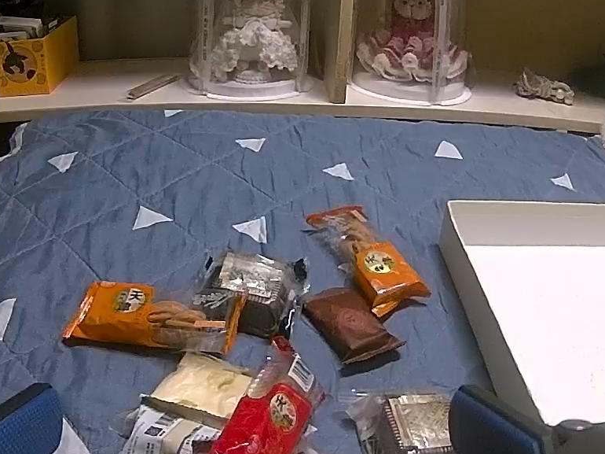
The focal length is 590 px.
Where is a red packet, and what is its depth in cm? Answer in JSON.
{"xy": [254, 447], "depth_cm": 31.6}
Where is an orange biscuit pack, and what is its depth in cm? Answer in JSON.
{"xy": [376, 266], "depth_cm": 49.8}
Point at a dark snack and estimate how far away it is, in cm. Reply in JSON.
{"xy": [342, 315], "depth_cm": 46.8}
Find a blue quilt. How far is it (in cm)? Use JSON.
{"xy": [93, 194], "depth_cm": 58.7}
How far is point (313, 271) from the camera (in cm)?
52.4
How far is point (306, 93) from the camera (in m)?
0.819
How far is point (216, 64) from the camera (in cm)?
79.1
